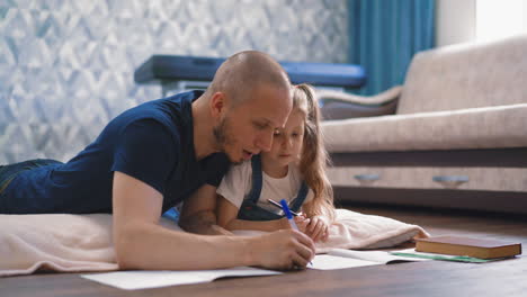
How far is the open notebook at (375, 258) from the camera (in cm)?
160.6
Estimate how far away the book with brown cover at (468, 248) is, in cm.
163.7
